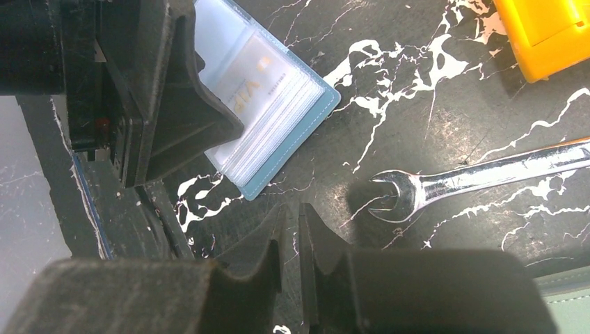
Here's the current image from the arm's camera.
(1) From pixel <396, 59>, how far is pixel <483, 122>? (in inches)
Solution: 2.6
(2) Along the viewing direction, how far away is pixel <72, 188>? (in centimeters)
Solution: 32.5
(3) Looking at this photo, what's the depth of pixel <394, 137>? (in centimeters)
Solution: 19.7
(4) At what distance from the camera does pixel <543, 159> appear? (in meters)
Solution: 0.165
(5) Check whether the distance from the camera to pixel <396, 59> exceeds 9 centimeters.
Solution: Yes.
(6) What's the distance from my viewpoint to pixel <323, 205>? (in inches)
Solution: 8.5
